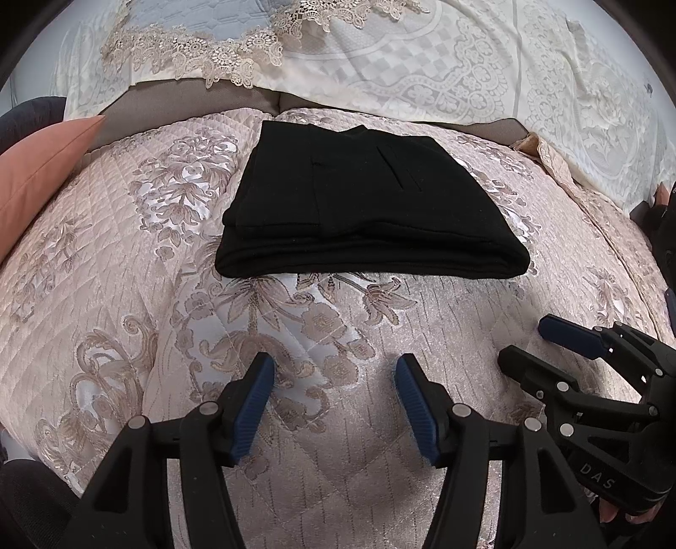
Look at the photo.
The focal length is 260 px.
Determine the distance from the spot at pixel (273, 474) to the spot at pixel (234, 308).
A. 3.6 inches
B. 2.0 inches

A

The spot at pixel (199, 144) from the spot at pixel (293, 420), distance?
A. 14.8 inches
B. 27.1 inches

A

What is the depth value of the spot at pixel (199, 144)?
A. 22.9 inches
B. 45.0 inches
C. 11.7 inches

C

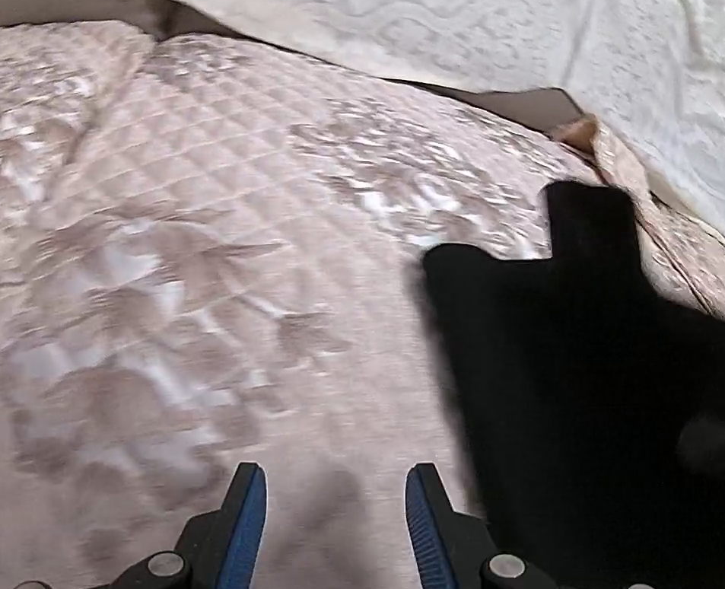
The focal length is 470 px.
Determine the distance from the quilted bedspread at (98, 288) to the spot at pixel (348, 294).
A. 4.2 inches
B. 7.7 inches

A

The spot at pixel (490, 133) from the spot at pixel (530, 145), distance?
A. 4.9 inches
B. 2.5 inches

B

What is the depth value of the quilted bedspread at (98, 288)?
A. 11.9 inches
B. 6.6 inches

B

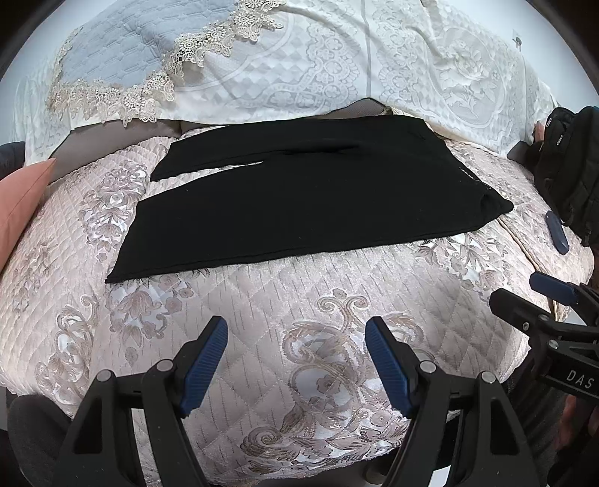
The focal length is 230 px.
Determine the distance from the spot at pixel (343, 173) to the bed at (261, 318).
A. 8.6 inches
B. 5.4 inches

A

The spot at pixel (412, 207) from the spot at pixel (261, 414), distance?
A. 10.4 inches
B. 21.6 inches
C. 5.0 inches

A

What is the depth value of the spot at pixel (343, 173)?
A. 11.4 inches
B. 43.3 inches
C. 5.9 inches
D. 22.3 inches

A

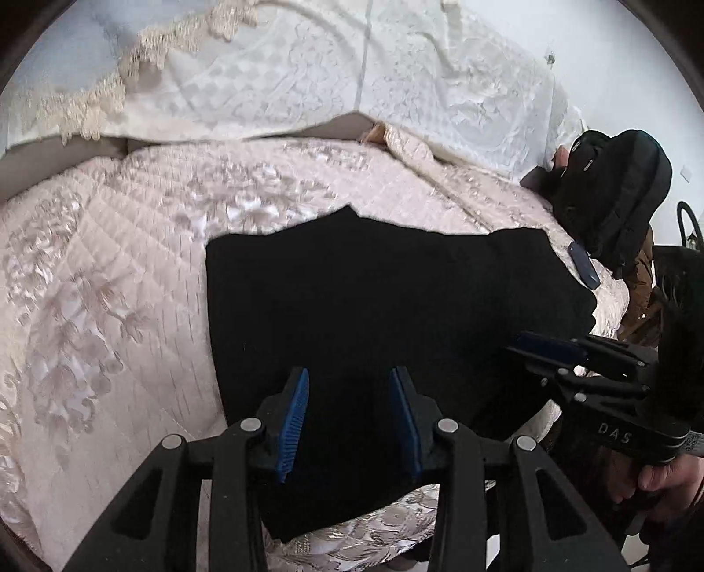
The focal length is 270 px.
Determine the distance from the black pants at (374, 317) to the spot at pixel (134, 310).
A. 3.7 inches
B. 21.8 inches
C. 12.1 inches
D. 6.7 inches

D

The spot at pixel (405, 104) from the spot at pixel (154, 122), distance?
A. 13.3 inches
B. 5.7 inches
C. 20.4 inches
D. 8.7 inches

C

What is the depth value of the black pants at (374, 317)?
A. 13.7 inches
B. 7.2 inches

B

